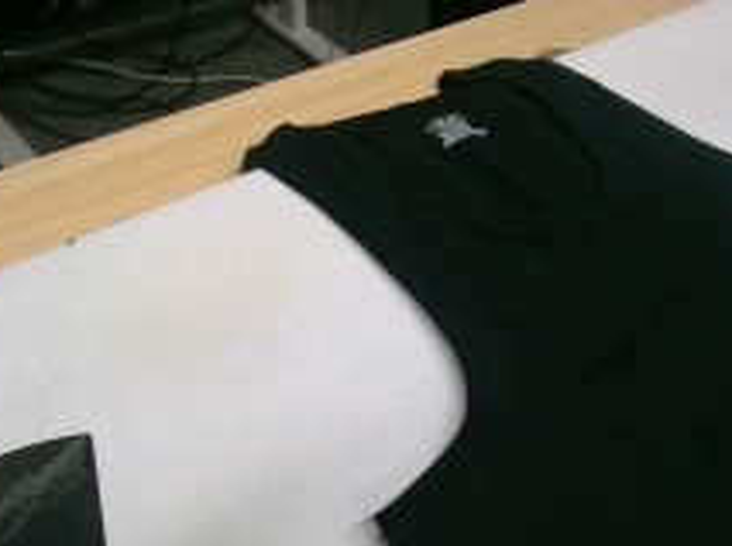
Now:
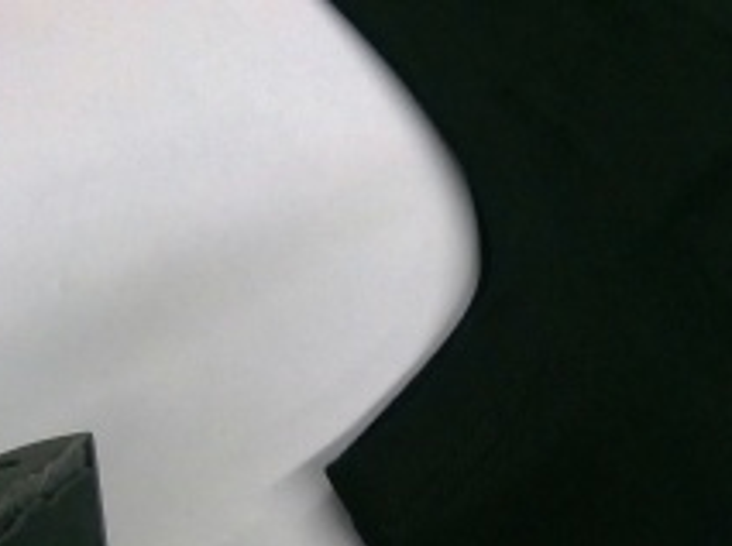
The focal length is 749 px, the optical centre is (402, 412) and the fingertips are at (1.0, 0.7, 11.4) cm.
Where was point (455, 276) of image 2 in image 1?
[451, 416]
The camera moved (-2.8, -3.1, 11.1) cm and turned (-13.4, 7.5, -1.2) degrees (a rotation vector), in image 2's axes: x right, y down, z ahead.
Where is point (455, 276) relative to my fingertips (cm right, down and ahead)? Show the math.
Same point in image 1: (451, 416)
Lens distortion: small
With the camera's turn undone = (451, 416) rotated by (13.4, -7.5, 1.2) degrees = (354, 238)
Parallax in x = 354 − 455 = -101 px
Pixels from centre = 354 − 402 = -48 px
Depth = (focal length × move right − pixels from centre × move ahead) / parallax = (749 × (-2.8) − (-48) × 11.1) / (-101) = (-2097.2 − (-532.8)) / (-101) = -1564.4 / (-101) = 15.5 cm
Right of the camera = (x − centre x) × depth / focal length = (455 − 402) × 15.5 / 749 = 1.1 cm
Down from the camera = (y − centre y) × depth / focal length = (276 − 412) × 15.5 / 749 = -2.8 cm
From the fingertips = (right, down, depth) − fingertips = (1.1, -2.8, 15.5) − (1.0, 0.7, 11.4) = (0.1, -3.5, 4.1) cm
Between the fingers? no
